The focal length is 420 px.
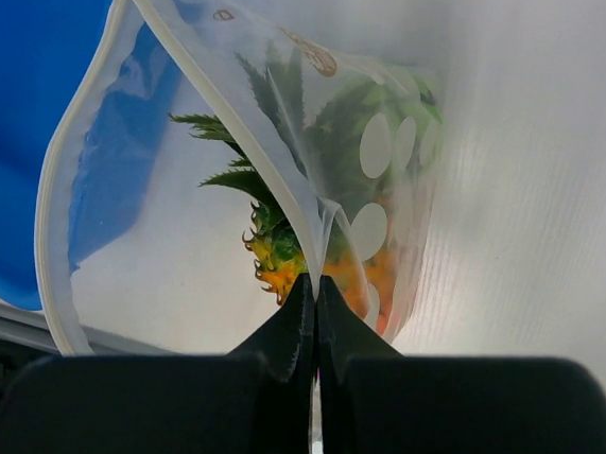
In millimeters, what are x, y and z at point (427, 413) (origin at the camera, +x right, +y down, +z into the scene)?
(9, 14, 30)

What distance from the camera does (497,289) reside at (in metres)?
0.348

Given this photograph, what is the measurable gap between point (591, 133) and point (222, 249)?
1.090ft

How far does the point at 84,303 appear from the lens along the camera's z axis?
1.600 feet

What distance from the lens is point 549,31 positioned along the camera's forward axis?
0.294 meters

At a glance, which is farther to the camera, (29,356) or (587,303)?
(29,356)

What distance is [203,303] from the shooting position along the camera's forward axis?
17.28 inches

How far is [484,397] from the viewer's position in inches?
1.22

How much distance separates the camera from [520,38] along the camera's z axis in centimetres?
30.1

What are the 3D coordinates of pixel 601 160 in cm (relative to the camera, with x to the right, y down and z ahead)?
(22.7, -5.1, 30.3)

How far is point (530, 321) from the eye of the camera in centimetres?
34.6

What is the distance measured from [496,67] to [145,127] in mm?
296

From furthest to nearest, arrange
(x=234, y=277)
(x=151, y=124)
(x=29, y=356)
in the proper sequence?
(x=29, y=356) > (x=234, y=277) > (x=151, y=124)

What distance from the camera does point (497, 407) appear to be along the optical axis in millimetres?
30

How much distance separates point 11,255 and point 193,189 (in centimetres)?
16.4

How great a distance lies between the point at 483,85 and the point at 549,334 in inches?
8.51

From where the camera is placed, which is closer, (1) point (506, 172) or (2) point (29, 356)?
(1) point (506, 172)

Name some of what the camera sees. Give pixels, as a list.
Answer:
- pineapple (279, 254)
